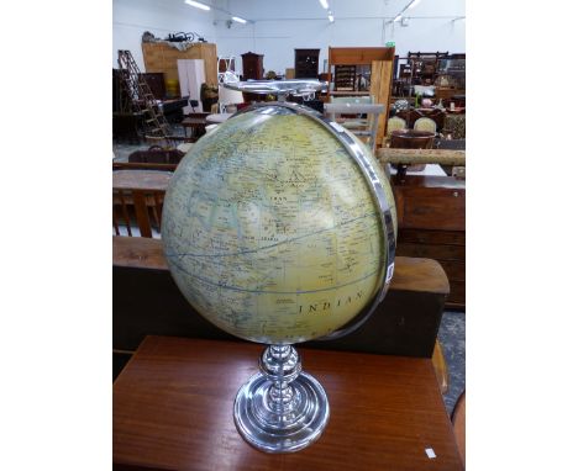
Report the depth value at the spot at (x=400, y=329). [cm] 132.8 centimetres
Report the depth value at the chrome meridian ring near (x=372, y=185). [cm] 92.0 centimetres
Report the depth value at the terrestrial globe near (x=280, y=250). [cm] 87.1 centimetres
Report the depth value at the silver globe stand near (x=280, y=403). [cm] 121.5 centimetres
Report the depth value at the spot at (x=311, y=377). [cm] 131.3 centimetres
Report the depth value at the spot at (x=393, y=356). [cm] 137.8 centimetres
